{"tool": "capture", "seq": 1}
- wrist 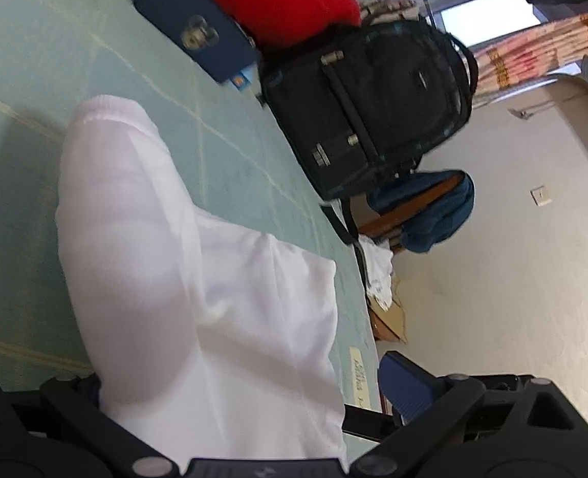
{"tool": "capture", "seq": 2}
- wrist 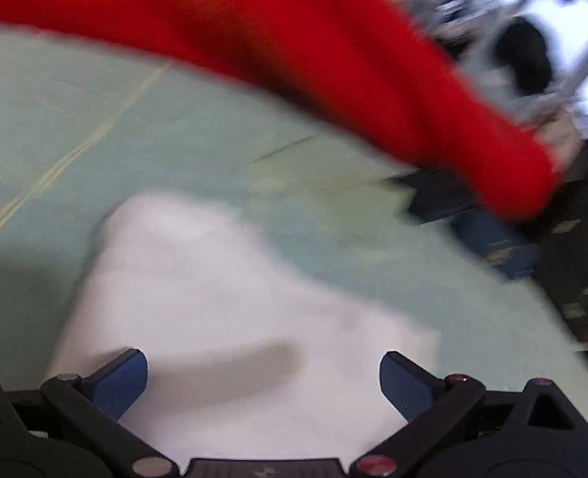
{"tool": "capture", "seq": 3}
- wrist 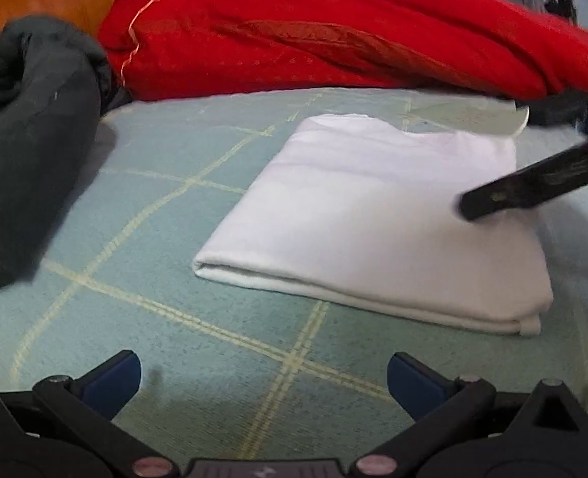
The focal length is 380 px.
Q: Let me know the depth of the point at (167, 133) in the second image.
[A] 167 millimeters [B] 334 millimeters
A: B
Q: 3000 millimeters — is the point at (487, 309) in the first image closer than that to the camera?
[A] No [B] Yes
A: B
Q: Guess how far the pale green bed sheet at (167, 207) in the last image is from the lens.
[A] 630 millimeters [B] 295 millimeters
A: B
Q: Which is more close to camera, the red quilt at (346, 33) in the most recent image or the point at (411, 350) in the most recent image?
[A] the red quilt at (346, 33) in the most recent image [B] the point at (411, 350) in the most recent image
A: B
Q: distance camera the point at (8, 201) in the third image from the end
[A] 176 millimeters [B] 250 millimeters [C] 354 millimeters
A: A
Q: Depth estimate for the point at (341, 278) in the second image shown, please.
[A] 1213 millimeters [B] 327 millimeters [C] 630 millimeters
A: B
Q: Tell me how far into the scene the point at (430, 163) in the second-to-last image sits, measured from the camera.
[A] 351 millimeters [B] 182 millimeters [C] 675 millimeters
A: C
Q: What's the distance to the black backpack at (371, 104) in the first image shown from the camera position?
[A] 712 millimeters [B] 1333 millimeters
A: A
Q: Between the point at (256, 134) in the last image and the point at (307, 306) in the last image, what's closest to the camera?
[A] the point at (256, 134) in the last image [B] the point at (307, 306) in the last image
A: B
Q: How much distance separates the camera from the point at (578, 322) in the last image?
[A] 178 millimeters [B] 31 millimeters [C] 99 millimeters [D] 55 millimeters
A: A
